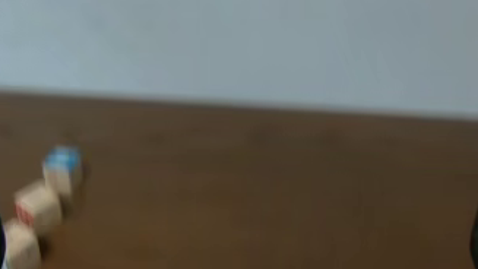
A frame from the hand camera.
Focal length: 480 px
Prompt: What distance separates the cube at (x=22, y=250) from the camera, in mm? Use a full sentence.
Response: The estimated depth of the cube at (x=22, y=250) from the camera is 391 mm.

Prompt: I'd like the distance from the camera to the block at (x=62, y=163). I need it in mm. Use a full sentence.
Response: The camera sees the block at (x=62, y=163) at a depth of 492 mm.

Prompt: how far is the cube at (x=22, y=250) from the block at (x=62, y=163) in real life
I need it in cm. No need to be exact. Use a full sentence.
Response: Measured point to point, the block at (x=62, y=163) and the cube at (x=22, y=250) are 11 cm apart.

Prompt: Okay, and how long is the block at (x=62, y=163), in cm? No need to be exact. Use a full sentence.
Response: The object referred to as the block at (x=62, y=163) is roughly 5 cm long.

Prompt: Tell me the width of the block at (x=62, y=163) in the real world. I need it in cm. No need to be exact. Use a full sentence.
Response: Side to side, the width of the block at (x=62, y=163) is about 4 cm.

